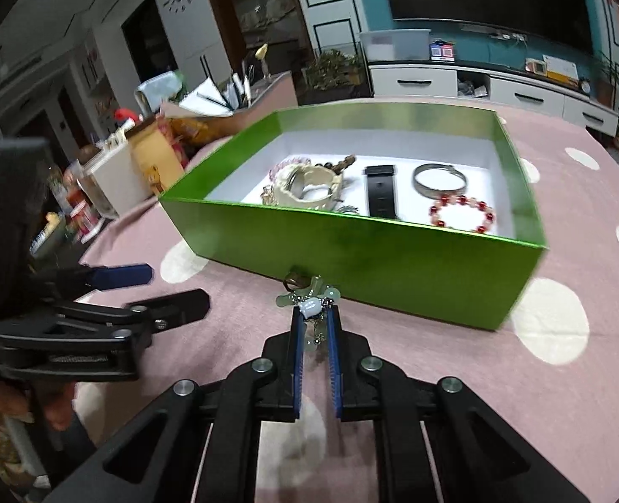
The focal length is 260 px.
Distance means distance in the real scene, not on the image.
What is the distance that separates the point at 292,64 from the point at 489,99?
290.8 centimetres

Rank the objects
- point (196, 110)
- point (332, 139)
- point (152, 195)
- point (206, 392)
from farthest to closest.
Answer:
point (152, 195), point (196, 110), point (332, 139), point (206, 392)

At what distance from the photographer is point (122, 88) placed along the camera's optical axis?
2.25 m

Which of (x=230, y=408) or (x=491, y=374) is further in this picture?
(x=491, y=374)

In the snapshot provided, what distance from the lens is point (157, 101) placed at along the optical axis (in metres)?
0.49

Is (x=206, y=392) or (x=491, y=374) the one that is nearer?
(x=206, y=392)

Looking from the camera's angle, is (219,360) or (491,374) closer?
(491,374)

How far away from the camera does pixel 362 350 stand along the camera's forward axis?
0.288 feet

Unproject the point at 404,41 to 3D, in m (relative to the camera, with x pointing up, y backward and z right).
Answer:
(1.360, -1.192, 0.602)

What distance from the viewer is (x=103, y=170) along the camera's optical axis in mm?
327

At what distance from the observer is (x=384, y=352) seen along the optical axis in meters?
0.14

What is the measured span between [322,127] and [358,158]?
2.41 inches

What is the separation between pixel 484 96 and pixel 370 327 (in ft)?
6.22

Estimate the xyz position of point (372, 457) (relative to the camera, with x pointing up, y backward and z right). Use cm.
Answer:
(-10.6, -9.9, 3.1)

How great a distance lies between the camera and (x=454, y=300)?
0.401 ft

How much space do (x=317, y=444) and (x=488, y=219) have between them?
8.12 inches

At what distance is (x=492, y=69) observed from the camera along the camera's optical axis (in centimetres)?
104.0

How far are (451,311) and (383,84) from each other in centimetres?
182.9

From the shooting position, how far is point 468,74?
1.20 m

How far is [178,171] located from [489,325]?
469 millimetres

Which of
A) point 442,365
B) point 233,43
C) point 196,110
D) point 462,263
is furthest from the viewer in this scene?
point 233,43

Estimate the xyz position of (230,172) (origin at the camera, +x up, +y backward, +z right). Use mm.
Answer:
(88, -272, -89)

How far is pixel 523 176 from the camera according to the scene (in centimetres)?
10.7
